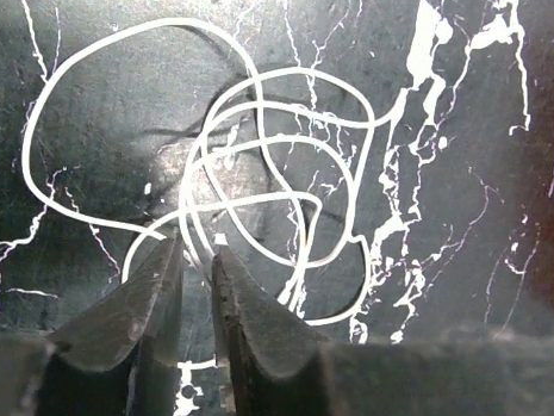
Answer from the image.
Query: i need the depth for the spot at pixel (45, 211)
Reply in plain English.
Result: The camera's distance to the spot at pixel (45, 211) comes out to 15.8 centimetres.
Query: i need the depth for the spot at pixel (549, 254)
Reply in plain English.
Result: The camera's distance to the spot at pixel (549, 254) comes out to 27.0 centimetres.
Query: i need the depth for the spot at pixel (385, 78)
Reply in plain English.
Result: The camera's distance to the spot at pixel (385, 78) comes out to 19.5 centimetres.
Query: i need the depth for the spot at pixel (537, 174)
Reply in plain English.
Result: The camera's distance to the spot at pixel (537, 174) comes out to 24.6 centimetres.
